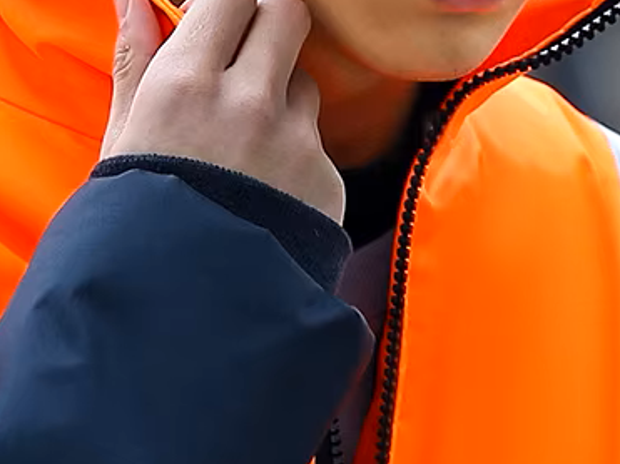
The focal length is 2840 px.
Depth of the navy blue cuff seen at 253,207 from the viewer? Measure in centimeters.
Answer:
Depth: 101.7 centimeters.
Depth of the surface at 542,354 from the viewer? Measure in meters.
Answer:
Its depth is about 1.188 meters.
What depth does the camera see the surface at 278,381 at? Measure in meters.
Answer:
That's 0.994 meters.
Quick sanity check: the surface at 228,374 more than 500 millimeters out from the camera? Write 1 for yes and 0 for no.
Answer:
1
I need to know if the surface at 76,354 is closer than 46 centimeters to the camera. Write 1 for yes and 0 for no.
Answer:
0
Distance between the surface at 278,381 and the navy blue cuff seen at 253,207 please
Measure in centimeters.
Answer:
Approximately 6.8 centimeters.
